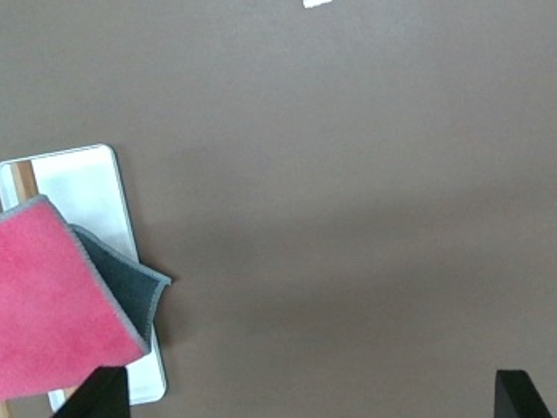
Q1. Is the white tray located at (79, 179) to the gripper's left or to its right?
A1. Left, judging by the image.

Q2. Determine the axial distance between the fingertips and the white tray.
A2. 15.1 inches or so.

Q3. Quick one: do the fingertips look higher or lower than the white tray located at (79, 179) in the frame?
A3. In the frame, the fingertips appear lower than the white tray located at (79, 179).

